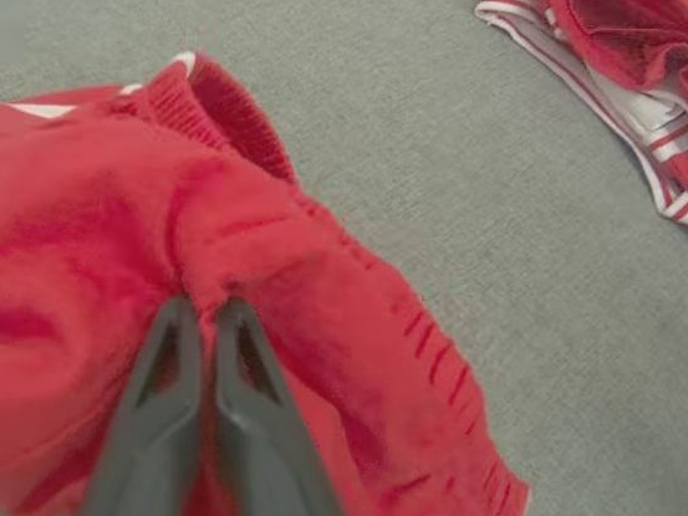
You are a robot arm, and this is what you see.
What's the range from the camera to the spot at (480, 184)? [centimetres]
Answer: 29.6 cm
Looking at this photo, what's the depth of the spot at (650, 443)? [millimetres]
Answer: 264 mm
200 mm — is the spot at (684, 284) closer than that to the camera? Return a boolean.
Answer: false
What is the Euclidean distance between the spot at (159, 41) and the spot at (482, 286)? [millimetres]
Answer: 181 mm
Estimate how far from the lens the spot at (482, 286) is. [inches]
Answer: 10.4 in
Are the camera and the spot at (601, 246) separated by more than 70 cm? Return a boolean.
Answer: false
